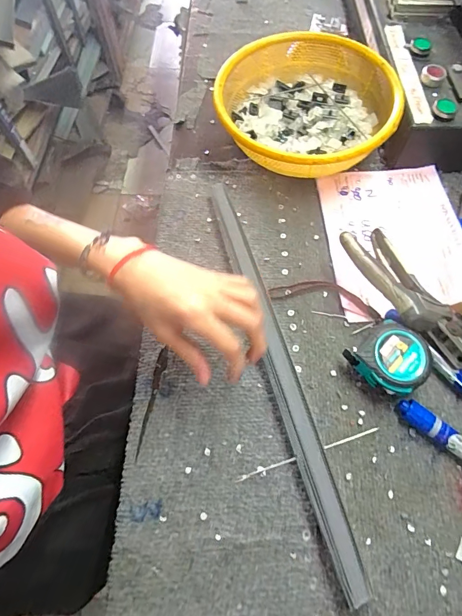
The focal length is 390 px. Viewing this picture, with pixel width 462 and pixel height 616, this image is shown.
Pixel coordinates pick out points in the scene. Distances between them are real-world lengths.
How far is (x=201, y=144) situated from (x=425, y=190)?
1.009 feet

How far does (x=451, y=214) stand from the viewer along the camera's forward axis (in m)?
0.436

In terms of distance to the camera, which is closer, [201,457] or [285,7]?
[201,457]

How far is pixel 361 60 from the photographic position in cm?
45.8

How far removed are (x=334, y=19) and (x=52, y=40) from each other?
2.878 feet

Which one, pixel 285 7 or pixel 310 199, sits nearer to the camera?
pixel 310 199

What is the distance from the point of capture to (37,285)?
0.861 ft

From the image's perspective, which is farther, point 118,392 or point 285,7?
point 285,7

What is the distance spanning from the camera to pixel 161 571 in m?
0.353

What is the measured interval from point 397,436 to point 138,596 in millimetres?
249

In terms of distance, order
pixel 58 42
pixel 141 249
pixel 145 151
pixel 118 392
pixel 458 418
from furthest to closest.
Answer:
pixel 145 151
pixel 58 42
pixel 118 392
pixel 458 418
pixel 141 249

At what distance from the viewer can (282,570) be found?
0.348 metres

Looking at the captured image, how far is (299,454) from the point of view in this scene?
36.4 cm

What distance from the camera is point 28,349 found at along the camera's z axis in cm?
27.2

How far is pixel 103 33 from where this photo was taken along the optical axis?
1.368 m

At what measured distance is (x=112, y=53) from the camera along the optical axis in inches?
56.96

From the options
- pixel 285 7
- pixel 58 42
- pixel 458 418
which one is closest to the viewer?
pixel 458 418

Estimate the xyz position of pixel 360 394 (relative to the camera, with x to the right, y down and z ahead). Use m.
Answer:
(0.131, 0.081, 0.390)

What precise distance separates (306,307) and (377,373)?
10.2cm

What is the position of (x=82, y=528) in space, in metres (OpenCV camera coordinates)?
(-0.130, 0.193, 0.405)

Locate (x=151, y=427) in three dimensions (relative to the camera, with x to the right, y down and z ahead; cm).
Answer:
(-7.0, 10.4, 38.9)

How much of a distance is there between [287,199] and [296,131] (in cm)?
10.2

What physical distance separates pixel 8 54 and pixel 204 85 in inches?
24.05
